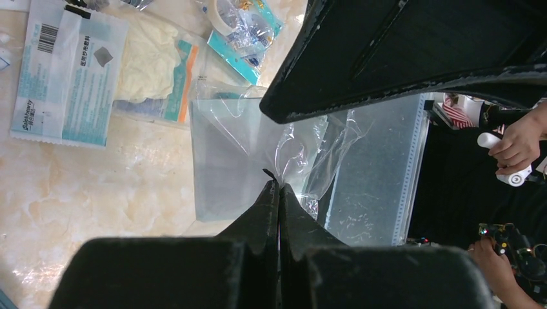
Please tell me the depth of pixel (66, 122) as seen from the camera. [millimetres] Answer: The camera is 208 millimetres from pixel (66, 122).
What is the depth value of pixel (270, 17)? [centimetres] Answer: Close to 33.5 centimetres.
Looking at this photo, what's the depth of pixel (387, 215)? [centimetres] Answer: Close to 70.3 centimetres.
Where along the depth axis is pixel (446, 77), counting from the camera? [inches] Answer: Approximately 3.4 inches.
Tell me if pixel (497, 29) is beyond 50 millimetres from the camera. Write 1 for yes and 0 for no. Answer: 1
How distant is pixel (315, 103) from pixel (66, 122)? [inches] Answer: About 8.0 inches.
